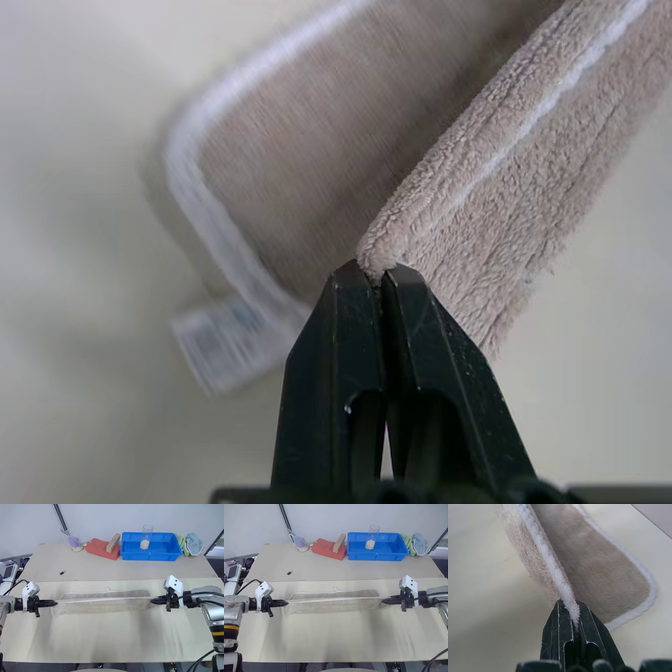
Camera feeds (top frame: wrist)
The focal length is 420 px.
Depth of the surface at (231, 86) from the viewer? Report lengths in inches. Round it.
6 in
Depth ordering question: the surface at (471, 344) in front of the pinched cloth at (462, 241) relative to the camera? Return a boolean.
True
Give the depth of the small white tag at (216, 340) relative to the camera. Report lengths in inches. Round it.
5 in
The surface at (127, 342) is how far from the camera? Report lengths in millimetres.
123 mm
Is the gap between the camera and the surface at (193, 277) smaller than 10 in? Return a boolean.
True
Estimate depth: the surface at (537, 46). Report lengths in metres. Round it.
0.10 m
